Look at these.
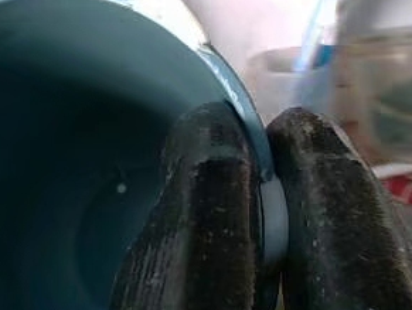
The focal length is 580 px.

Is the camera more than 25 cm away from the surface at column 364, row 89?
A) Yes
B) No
A) Yes
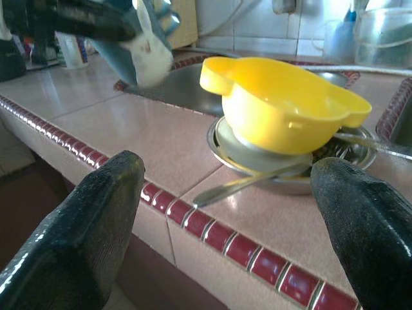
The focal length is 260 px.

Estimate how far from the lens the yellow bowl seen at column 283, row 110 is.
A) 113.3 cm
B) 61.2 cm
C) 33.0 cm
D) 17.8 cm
D) 17.8 cm
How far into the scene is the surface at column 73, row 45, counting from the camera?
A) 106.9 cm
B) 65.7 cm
B) 65.7 cm
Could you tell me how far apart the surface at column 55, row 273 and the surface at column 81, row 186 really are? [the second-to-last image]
2.0 cm
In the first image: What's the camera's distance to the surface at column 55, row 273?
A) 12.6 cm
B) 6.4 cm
A) 12.6 cm
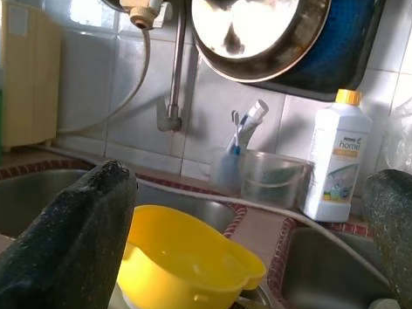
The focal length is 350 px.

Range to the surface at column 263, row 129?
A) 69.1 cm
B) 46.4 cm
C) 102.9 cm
A) 69.1 cm
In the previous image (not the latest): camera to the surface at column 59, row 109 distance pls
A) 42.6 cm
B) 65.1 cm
A) 42.6 cm
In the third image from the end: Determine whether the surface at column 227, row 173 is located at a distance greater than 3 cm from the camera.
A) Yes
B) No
A) Yes
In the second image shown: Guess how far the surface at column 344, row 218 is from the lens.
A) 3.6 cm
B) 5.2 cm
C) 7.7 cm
C) 7.7 cm
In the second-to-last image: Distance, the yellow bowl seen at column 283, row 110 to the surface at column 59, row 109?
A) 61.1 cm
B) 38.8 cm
B) 38.8 cm
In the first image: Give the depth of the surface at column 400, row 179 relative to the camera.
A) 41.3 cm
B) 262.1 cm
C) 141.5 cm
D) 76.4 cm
A) 41.3 cm
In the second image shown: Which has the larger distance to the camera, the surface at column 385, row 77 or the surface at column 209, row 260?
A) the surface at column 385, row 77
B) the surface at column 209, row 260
A) the surface at column 385, row 77
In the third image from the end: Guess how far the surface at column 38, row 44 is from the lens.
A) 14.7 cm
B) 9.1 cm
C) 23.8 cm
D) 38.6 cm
B) 9.1 cm
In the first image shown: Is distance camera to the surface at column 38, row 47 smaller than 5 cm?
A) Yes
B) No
B) No
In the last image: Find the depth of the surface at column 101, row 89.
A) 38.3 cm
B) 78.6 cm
B) 78.6 cm
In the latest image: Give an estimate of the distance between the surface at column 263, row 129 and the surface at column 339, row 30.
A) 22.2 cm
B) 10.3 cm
A) 22.2 cm
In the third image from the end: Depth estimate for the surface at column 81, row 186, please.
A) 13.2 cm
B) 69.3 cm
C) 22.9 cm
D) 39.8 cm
A) 13.2 cm
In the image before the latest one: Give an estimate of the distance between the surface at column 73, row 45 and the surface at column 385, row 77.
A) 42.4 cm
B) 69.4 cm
B) 69.4 cm
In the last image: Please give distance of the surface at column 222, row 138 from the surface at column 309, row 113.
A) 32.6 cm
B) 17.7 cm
B) 17.7 cm
